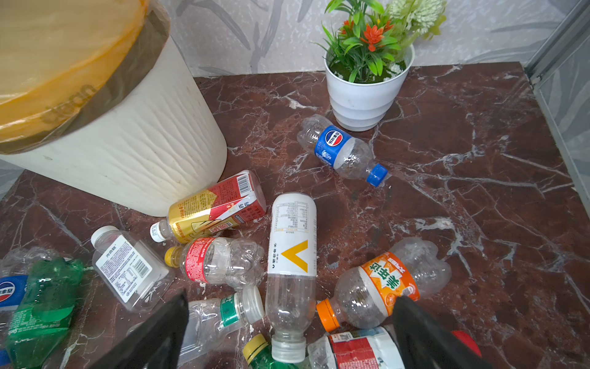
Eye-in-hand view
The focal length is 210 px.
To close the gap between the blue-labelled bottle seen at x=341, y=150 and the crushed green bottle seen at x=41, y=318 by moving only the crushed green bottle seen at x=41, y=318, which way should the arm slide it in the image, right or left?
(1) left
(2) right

2

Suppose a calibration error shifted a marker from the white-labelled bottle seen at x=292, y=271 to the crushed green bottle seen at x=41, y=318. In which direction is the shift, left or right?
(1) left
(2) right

1

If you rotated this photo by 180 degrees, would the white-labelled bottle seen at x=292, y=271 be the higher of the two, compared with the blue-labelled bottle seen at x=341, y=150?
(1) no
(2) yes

2

